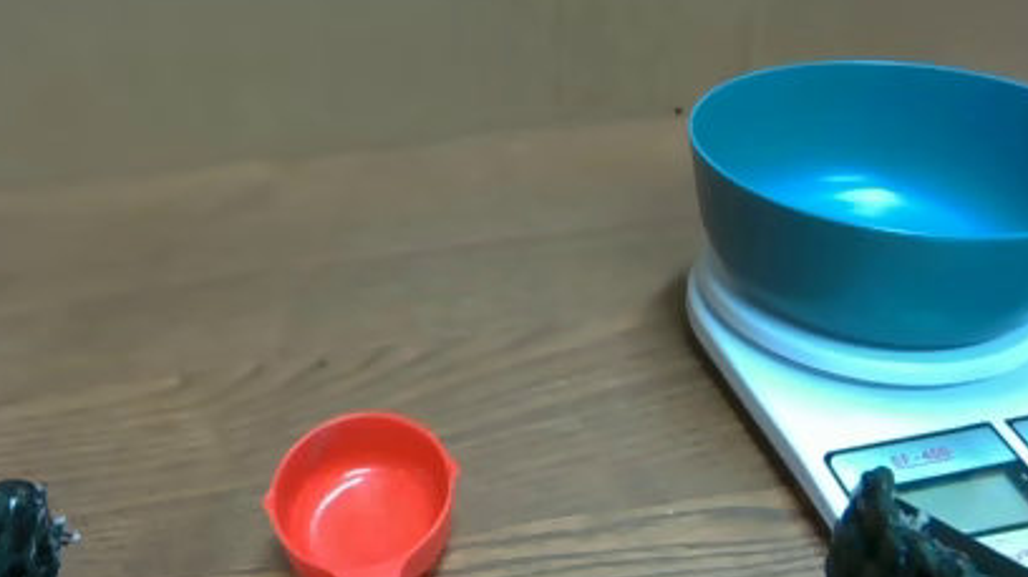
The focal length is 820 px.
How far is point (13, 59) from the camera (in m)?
0.556
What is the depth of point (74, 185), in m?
0.599
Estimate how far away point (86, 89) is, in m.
0.573
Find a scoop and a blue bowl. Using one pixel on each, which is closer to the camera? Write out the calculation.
Scoop: at (364, 479), depth ≈ 31.4 cm
Blue bowl: at (923, 190), depth ≈ 39.9 cm
Depths: 31.4 < 39.9
Closer to the camera: scoop
